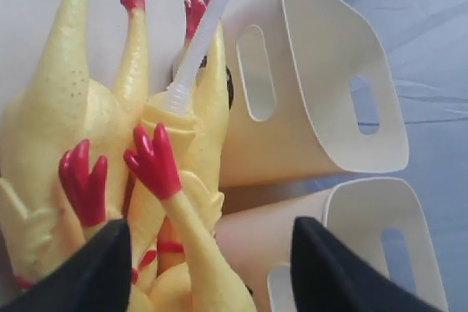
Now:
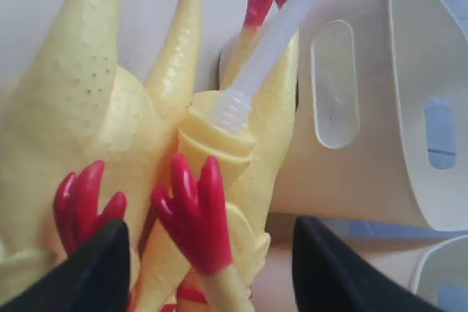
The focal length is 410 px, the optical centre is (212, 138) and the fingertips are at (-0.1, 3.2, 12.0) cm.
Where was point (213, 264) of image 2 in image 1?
[168, 191]
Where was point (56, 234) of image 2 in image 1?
[62, 194]
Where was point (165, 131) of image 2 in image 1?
[130, 121]
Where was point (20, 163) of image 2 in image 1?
[32, 148]
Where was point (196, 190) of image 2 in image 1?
[152, 146]
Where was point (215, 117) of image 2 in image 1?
[164, 104]
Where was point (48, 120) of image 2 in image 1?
[47, 116]
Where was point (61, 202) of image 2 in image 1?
[63, 170]
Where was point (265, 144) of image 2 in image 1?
[209, 124]
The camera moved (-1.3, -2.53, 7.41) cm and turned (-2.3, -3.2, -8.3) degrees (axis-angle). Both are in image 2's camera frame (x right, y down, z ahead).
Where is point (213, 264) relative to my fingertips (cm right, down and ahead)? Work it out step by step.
Match in image 1: (168, 191)
Lens distortion: small
With the camera's turn undone = (168, 191) rotated by (2.3, 3.2, 8.3) degrees = (185, 169)
Shift in y = 169 - 264 = -95 px
Pixels from centre = 169 - 138 = 31 px
Depth = (focal length × move down - pixels from centre × move ahead) / shift = (410 × (-2.53) - 31 × 7.41) / (-95) = (-1037.3 - 229.71) / (-95) = -1267.01 / (-95) = 13.3 cm
Right of the camera = (x - centre x) × depth / focal length = (213 - 212) × 13.3 / 410 = 0.0 cm
Down from the camera = (y - centre y) × depth / focal length = (264 - 138) × 13.3 / 410 = 4.1 cm
Offset = (right, down, depth) - fingertips = (0.0, 4.1, 13.3) - (-0.1, 3.2, 12.0) = (0.1, 0.9, 1.3) cm
Is that point where the fingertips would close? maybe
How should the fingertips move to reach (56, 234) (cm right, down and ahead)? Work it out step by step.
Match in image 1: (62, 194)
Lens distortion: small
With the camera's turn undone = (62, 194) rotated by (2.3, 3.2, 8.3) degrees = (83, 156)
Shift in y = 156 - 234 = -78 px
Pixels from centre = 156 - 138 = 18 px
Depth = (focal length × move down - pixels from centre × move ahead) / shift = (410 × (-2.53) - 18 × 7.41) / (-78) = (-1037.3 - 133.38) / (-78) = -1170.68 / (-78) = 15.0 cm
Right of the camera = (x - centre x) × depth / focal length = (56 - 212) × 15.0 / 410 = -5.7 cm
Down from the camera = (y - centre y) × depth / focal length = (234 - 138) × 15.0 / 410 = 3.5 cm
Offset = (right, down, depth) - fingertips = (-5.7, 3.5, 15.0) - (-0.1, 3.2, 12.0) = (-5.6, 0.3, 3.0) cm
Is that point where the fingertips would close? no
